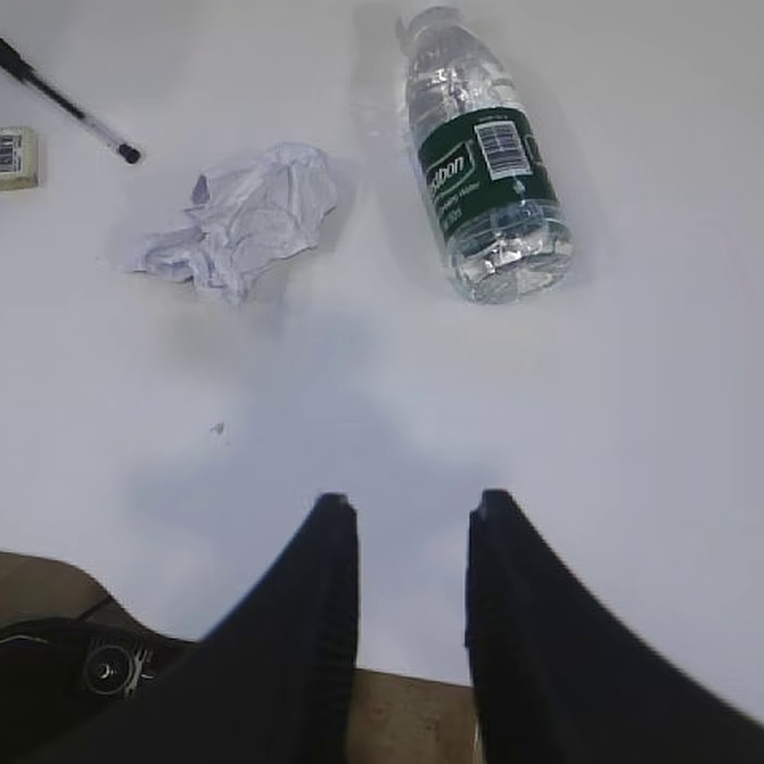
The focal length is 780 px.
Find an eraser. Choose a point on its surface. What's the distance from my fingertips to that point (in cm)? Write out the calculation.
Where the fingertips would meet: pixel (410, 516), depth ≈ 12.1 cm
Eraser: pixel (10, 156), depth ≈ 42.1 cm
Ahead = object depth - fingertip depth = 42.1 - 12.1 = 30.0 cm
Right of the fingertips ≈ -21.7 cm
Down from the fingertips ≈ -13.0 cm
Distance = sqrt(ahead^2 + right^2 + down^2) = sqrt(30.0^2 + (-21.7)^2 + (-13.0)^2) = 39.2 cm
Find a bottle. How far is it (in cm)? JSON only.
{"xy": [486, 159], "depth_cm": 38.0}
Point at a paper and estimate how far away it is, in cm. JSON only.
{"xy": [242, 215], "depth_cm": 37.7}
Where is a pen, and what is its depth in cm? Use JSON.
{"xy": [40, 83], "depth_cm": 44.7}
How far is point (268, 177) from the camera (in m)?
0.377
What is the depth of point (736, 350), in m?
0.416
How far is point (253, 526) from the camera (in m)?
0.377
